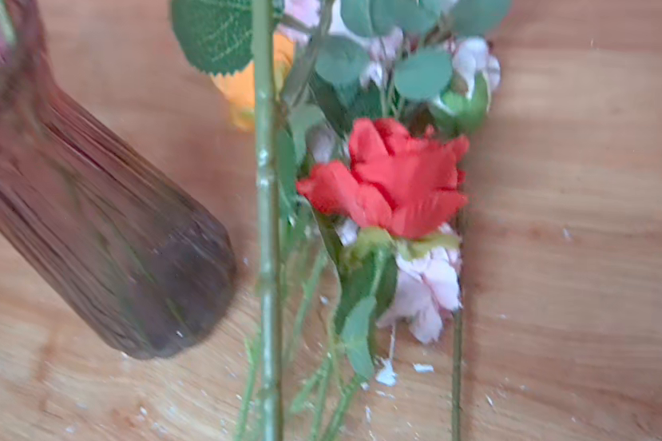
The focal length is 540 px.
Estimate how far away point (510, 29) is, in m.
0.40
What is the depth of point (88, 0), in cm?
63.0
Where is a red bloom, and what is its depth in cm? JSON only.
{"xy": [397, 188], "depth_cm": 25.5}
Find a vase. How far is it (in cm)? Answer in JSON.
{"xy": [130, 219], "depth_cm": 27.9}
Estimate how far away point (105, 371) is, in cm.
36.8
